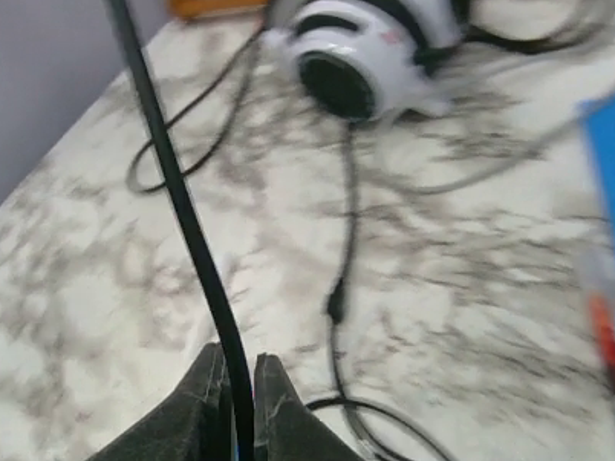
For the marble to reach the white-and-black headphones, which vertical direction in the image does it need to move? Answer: Up.
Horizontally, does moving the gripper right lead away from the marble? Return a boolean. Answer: True
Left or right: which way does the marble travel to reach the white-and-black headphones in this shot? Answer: Right.
